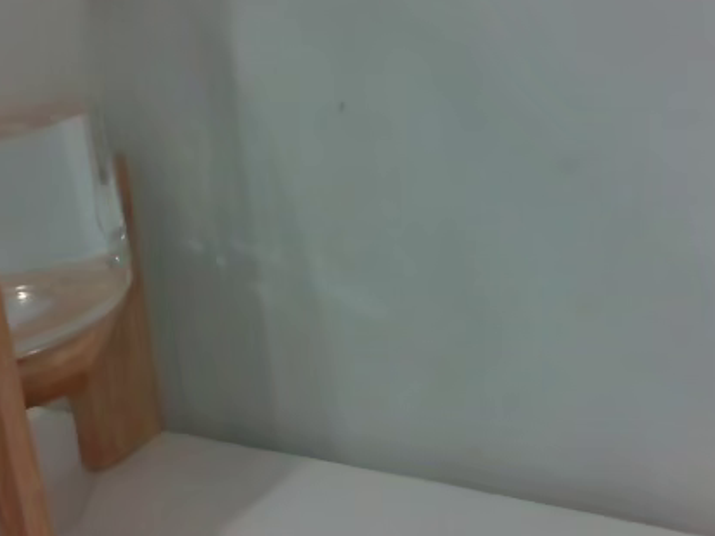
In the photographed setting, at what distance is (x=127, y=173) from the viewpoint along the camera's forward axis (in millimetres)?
496

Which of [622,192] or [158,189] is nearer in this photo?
[622,192]

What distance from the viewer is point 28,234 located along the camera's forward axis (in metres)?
0.364

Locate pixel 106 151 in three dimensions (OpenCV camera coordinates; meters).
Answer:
(-0.094, -0.044, 0.394)

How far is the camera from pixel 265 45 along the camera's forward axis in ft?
1.438

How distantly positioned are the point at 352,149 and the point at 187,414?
7.02 inches

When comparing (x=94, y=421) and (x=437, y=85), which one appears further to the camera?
(x=94, y=421)

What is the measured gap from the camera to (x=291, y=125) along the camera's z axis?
0.446 metres

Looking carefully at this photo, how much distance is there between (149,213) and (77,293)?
0.128 metres

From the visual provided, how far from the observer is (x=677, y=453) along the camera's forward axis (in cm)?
42.0

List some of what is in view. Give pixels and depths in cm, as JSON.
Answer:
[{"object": "plain pale wall", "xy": [546, 165], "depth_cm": 40.2}]

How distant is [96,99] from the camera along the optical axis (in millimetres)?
387

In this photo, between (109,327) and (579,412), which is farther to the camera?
(579,412)

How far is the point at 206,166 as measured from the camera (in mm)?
474

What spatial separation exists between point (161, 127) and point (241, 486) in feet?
0.557

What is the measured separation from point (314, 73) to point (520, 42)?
0.089m

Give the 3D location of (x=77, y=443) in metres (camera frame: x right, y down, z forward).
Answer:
(-0.142, 0.089, 0.534)

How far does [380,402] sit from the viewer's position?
47.7 cm
